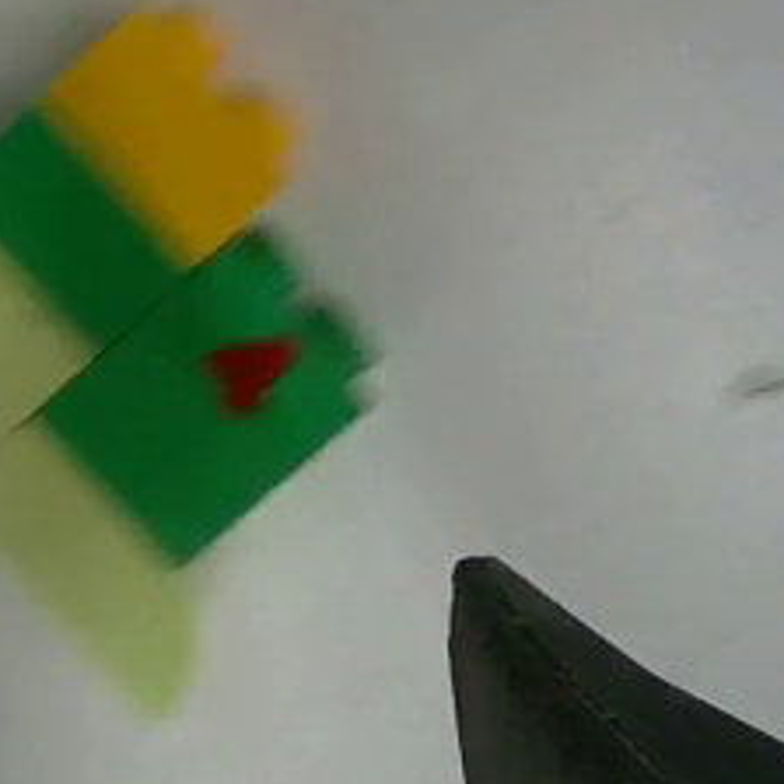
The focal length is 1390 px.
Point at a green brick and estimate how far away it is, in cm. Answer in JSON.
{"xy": [43, 204], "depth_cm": 19.3}
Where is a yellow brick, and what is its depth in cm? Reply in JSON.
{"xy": [197, 152], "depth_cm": 19.1}
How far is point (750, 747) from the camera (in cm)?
9.4
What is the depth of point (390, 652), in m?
0.242
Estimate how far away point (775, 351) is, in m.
0.230
